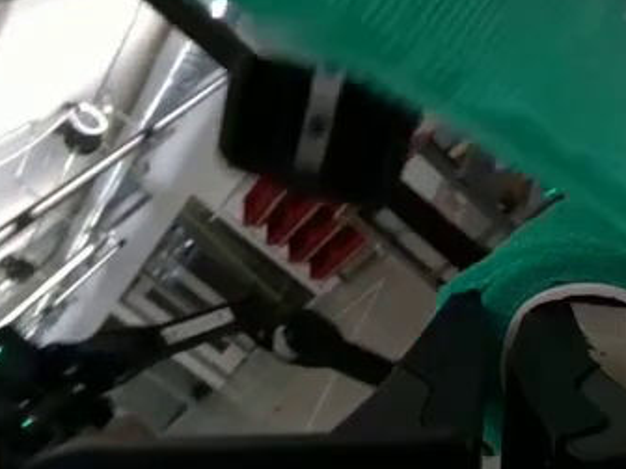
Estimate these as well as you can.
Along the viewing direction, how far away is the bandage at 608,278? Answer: 3.6 in
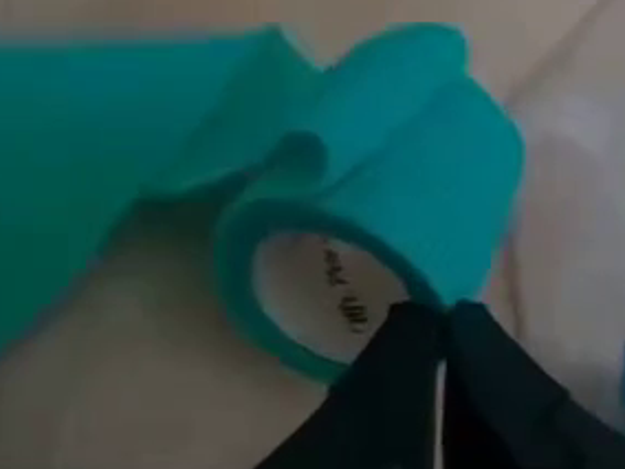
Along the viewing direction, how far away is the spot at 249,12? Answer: 6.6 in
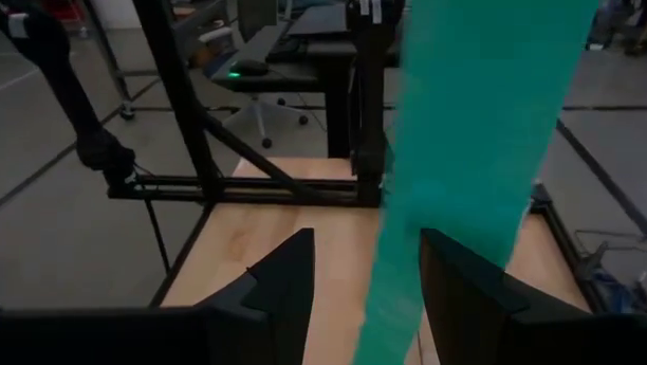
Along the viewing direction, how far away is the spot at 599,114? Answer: 99.4 in
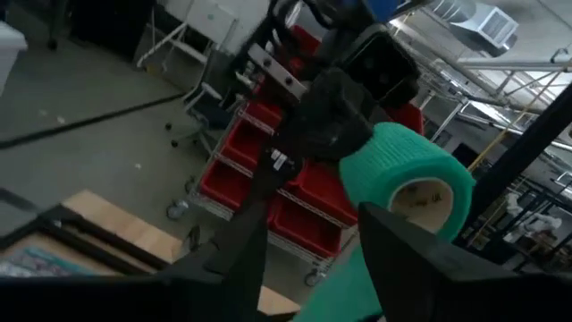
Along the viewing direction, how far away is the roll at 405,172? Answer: 6.0 in
